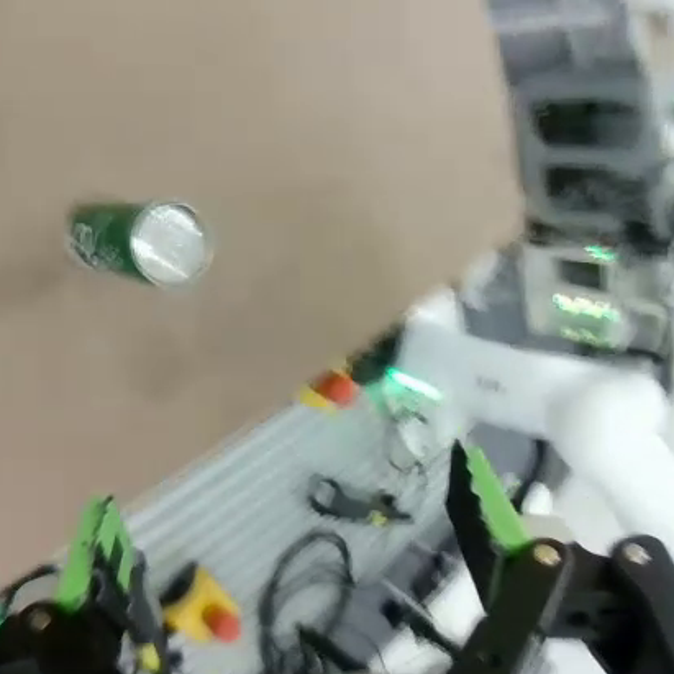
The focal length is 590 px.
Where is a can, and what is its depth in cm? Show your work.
Position in the image: (138, 241)
Edge pixels: (138, 280), (140, 203)
Size in the image = sqrt((140 - 138)^2 + (280 - 203)^2) = 77 px
Actual size ≈ 4.7 cm
Distance from the camera = focal length * actual size / size in the image = 590 * 4.7 / 77 = 36.0 cm
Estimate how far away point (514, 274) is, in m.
2.833
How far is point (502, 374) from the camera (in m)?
0.771
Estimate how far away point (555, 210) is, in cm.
259.5
